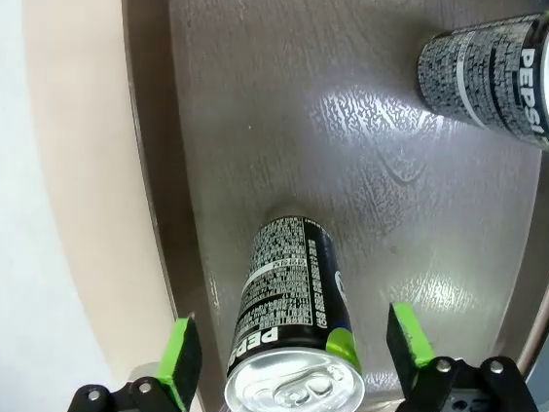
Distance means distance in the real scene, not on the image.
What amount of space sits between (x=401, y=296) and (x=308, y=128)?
0.459ft

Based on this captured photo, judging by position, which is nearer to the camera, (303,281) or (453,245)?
(303,281)

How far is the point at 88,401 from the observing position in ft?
0.259

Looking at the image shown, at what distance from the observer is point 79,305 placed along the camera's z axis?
24.9 centimetres

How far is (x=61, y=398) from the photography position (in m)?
0.302

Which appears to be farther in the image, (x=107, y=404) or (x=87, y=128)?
(x=87, y=128)

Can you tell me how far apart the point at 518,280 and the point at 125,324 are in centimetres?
32.5

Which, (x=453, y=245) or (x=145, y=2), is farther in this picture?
(x=453, y=245)

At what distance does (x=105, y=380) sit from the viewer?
284 mm

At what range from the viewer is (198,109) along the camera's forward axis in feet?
0.632

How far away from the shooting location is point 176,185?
0.202 m

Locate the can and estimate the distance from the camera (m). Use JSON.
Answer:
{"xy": [289, 307], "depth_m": 0.131}

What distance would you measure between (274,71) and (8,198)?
0.702 feet

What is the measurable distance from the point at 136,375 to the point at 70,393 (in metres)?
0.107

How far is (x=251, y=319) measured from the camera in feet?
0.434

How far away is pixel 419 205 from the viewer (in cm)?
21.4

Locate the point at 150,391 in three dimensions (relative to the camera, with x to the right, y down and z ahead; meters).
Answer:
(-0.036, 0.052, 0.086)

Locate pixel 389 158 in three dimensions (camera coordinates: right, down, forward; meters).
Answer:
(0.069, -0.029, 0.203)
